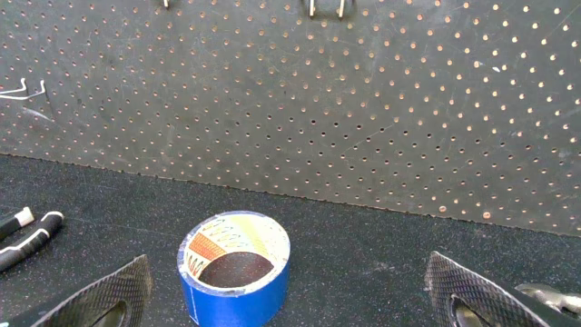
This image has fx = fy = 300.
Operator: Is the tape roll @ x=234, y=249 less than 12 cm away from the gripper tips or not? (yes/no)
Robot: No
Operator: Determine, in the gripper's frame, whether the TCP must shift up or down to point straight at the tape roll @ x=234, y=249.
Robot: Move the gripper down.
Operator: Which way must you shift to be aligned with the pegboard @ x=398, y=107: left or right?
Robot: right
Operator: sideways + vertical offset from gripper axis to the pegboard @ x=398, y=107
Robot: The gripper should go 11.1 cm right and 2.1 cm down.
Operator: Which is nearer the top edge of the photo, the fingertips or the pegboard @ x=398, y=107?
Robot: The pegboard @ x=398, y=107 is nearer the top of the photo than the fingertips.
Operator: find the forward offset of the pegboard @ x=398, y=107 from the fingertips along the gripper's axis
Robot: Still 23.7 cm.
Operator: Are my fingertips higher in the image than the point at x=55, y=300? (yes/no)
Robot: Yes.
